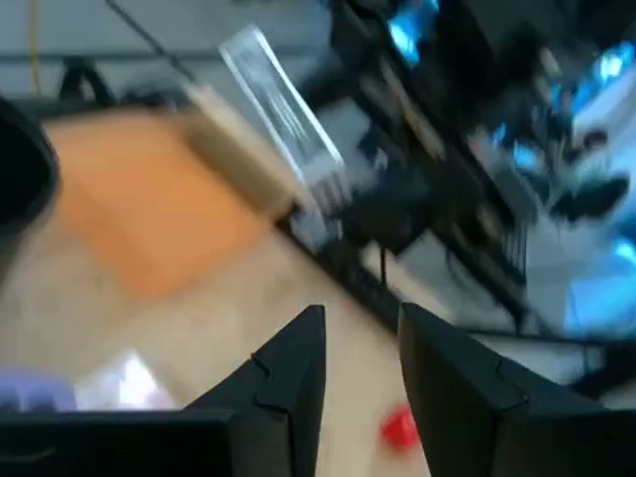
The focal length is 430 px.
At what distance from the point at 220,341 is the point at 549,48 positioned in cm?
38.2

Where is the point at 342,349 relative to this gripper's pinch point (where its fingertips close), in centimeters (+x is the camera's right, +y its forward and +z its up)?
(2.1, 44.3, -12.2)

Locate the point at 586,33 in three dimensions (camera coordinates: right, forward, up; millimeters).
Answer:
(137, 218, 105)

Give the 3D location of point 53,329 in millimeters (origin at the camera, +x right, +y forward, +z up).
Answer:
(-222, 358, -76)

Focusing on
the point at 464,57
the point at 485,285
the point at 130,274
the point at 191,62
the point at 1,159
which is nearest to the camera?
the point at 464,57

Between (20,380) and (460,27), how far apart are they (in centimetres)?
31.3

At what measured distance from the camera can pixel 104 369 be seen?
1.183 ft

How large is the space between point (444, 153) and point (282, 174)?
1.446 ft

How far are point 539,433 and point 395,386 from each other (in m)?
0.551

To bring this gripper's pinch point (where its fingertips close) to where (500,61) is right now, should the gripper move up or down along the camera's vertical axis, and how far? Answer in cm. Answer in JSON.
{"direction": "up", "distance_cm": 10.4}

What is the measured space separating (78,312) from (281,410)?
38.8 cm

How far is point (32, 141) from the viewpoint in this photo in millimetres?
312

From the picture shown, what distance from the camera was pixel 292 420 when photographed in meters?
0.060

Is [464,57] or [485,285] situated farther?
[485,285]

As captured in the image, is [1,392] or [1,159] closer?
[1,392]

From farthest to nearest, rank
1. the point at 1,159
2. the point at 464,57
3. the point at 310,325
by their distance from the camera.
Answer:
the point at 1,159 > the point at 464,57 > the point at 310,325

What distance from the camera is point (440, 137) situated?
0.793 feet

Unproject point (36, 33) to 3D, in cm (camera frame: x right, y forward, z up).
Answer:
(-133.5, 203.3, 97.1)

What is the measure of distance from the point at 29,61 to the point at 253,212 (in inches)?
73.66

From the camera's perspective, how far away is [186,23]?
309.5 cm

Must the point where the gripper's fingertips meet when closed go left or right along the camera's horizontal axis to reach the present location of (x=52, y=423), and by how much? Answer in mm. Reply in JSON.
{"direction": "left", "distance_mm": 33}

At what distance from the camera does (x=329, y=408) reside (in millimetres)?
475

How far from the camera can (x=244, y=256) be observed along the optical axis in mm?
558

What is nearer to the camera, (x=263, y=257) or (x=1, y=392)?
(x=1, y=392)

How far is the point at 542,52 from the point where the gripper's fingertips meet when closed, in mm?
172

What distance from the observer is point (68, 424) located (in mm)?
35

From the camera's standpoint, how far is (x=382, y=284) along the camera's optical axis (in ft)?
2.190
